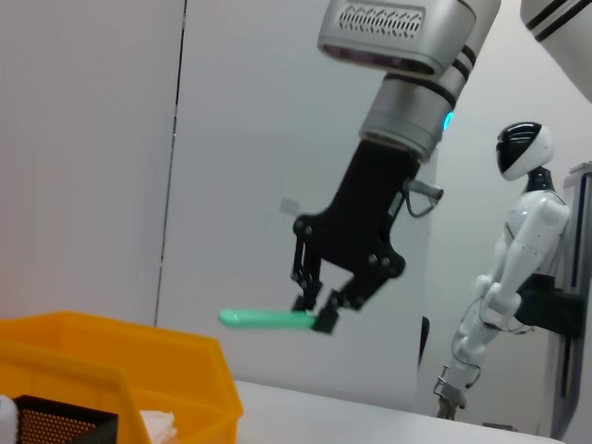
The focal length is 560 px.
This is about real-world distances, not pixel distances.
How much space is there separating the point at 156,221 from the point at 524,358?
207.9 centimetres

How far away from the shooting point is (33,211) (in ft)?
2.049

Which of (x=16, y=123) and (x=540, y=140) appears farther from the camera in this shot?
(x=540, y=140)

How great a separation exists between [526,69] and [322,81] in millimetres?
1911

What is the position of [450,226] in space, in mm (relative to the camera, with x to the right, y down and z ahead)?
(712, 8, 2511)

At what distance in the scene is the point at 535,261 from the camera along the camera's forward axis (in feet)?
5.842

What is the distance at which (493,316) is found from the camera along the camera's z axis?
180.2 centimetres

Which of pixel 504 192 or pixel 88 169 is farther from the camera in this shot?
pixel 504 192

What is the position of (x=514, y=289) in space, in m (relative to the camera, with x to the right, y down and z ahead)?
(0.712, 0.208, 1.798)

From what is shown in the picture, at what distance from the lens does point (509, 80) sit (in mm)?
2438

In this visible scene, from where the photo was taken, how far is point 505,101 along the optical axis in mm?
2442

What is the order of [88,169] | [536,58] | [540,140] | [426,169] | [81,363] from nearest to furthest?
[81,363] < [88,169] < [426,169] < [540,140] < [536,58]

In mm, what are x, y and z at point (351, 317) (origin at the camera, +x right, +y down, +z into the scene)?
(89, 135, 814)

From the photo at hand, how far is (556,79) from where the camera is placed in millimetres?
2400

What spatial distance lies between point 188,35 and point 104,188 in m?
0.292

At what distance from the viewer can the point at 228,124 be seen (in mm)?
864

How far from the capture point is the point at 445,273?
8.260 feet

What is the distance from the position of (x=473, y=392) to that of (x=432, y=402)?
183mm

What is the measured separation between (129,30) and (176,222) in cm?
28.6

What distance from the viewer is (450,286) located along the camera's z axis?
2512 millimetres

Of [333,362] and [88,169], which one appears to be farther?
[333,362]

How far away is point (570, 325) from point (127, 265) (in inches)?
61.19

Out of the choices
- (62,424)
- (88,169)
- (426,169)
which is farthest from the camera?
(426,169)
